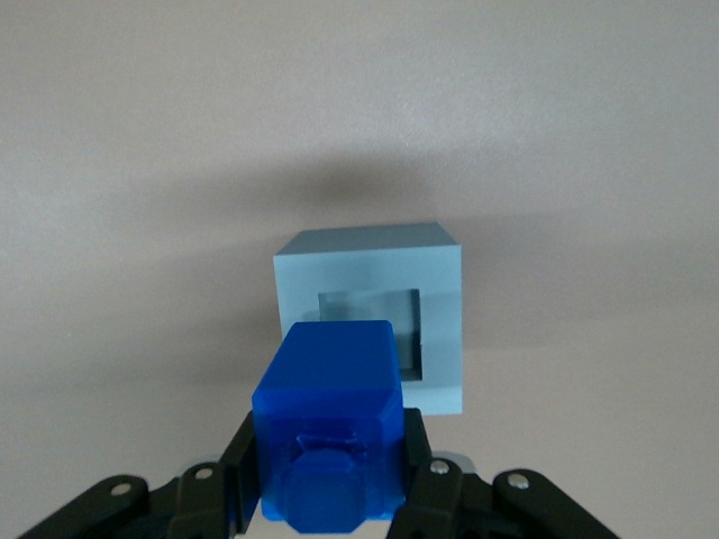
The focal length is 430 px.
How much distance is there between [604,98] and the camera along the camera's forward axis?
0.26 meters

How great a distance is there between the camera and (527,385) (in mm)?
307

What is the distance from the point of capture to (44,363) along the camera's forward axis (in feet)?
1.02

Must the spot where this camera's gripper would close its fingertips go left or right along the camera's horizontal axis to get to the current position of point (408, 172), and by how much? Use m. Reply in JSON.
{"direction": "right", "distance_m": 0.038}

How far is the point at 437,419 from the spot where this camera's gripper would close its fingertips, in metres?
0.18

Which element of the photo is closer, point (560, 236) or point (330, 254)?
point (330, 254)

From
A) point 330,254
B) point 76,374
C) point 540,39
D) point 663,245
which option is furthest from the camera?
point 76,374

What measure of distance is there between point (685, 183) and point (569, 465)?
21.3cm

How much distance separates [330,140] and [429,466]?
21.5cm

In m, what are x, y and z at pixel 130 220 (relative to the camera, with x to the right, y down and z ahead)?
(-0.156, -0.033, 0.287)

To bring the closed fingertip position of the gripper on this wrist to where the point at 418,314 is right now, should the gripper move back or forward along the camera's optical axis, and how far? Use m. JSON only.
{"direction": "forward", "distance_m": 0.066}

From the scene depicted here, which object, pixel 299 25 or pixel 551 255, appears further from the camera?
pixel 551 255

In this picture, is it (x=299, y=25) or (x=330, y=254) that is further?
(x=299, y=25)

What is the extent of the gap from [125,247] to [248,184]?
0.317ft

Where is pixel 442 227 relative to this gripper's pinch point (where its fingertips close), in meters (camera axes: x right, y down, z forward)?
(0.057, -0.079, 0.107)

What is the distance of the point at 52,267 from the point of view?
296 mm

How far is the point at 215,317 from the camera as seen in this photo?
301 millimetres

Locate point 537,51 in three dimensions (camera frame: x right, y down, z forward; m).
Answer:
(0.104, -0.132, 0.258)

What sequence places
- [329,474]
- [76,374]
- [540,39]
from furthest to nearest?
[76,374], [540,39], [329,474]

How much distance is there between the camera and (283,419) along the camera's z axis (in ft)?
0.43

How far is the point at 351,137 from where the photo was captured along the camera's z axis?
0.892 feet

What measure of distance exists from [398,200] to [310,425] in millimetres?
179

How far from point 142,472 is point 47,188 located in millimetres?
219

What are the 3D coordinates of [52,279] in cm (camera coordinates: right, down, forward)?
(-21.7, 0.6, 29.8)

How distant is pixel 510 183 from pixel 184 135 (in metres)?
0.21

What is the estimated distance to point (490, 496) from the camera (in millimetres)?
101

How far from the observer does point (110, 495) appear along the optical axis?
0.10 metres
